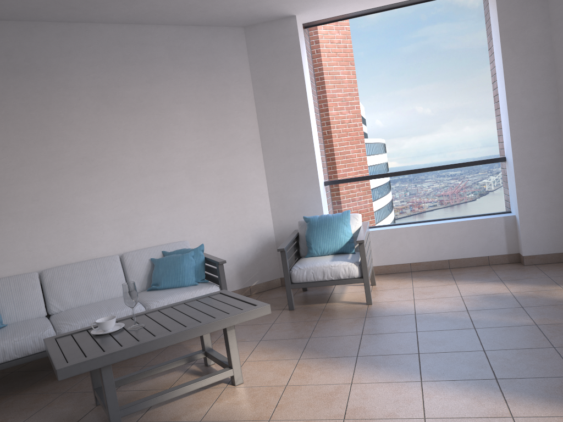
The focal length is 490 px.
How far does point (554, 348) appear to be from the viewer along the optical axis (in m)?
2.96

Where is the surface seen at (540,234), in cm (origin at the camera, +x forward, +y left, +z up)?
(485, -257, -24)

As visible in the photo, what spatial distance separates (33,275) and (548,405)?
12.5 ft

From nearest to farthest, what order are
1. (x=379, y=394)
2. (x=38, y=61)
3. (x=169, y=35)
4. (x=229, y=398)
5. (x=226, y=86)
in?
(x=379, y=394)
(x=229, y=398)
(x=38, y=61)
(x=169, y=35)
(x=226, y=86)

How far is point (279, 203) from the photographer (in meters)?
5.44

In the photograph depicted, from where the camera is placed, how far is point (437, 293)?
174 inches

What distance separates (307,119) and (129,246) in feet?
7.43

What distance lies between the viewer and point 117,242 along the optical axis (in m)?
4.62

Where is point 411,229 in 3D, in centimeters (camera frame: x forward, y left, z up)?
(528, -141, -20)

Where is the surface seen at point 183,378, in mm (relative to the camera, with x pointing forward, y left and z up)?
(3320, 668, -1144)

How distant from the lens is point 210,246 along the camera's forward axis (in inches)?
201

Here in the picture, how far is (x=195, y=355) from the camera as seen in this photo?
3430mm

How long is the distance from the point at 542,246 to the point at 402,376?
280 centimetres

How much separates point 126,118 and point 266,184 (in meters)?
1.64

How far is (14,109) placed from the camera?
419 cm

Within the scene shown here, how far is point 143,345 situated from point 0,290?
195 cm

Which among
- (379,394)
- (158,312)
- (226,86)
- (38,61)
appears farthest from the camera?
(226,86)

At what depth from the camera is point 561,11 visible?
4.51 meters

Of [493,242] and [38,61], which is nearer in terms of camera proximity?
[38,61]

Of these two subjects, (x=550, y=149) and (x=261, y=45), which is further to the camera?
(x=261, y=45)

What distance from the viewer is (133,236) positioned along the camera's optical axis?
4697 millimetres

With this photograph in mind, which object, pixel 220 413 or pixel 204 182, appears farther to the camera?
pixel 204 182

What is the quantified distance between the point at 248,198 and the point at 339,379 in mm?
2738
